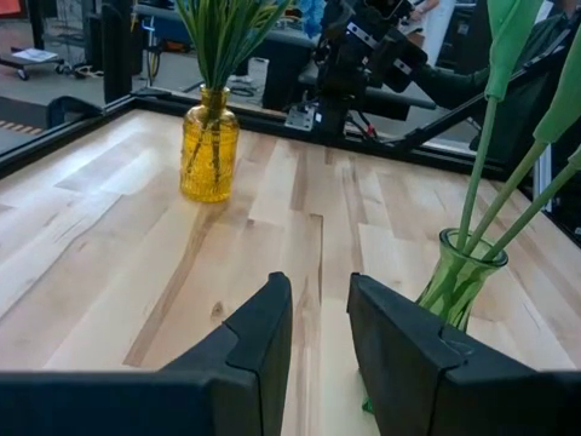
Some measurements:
Judge whether the point at [170, 23] lies more than 140 cm away from the camera. Answer yes or no.
Answer:
No.
Judge whether the point at [15, 165] lies more than 20 cm away from the camera. Answer yes or no.
Answer:
Yes.
Judge whether the point at [384, 388] lies more than 20 cm away from the camera. Answer yes or no.
Answer:
No.
Judge whether the point at [531, 325] lies more than 70 cm away from the camera. Answer yes or no.
Answer:
No.
Judge whether the point at [460, 279] lies more than 32 cm away from the camera. Answer yes or no.
Answer:
No.
Judge whether the point at [53, 105] lies more than 80 cm away from the camera. Answer yes or no.
Answer:
No.
For this image, determine the depth of the point at [99, 349]. Give it in centimetres. Tell me briefly.
Answer:
26.0 cm from the camera.
The point at [460, 279] is how far from the point at [384, 388]? Give it in centimetres. Answer in a sentence.
Answer:
My estimate is 14.7 cm.
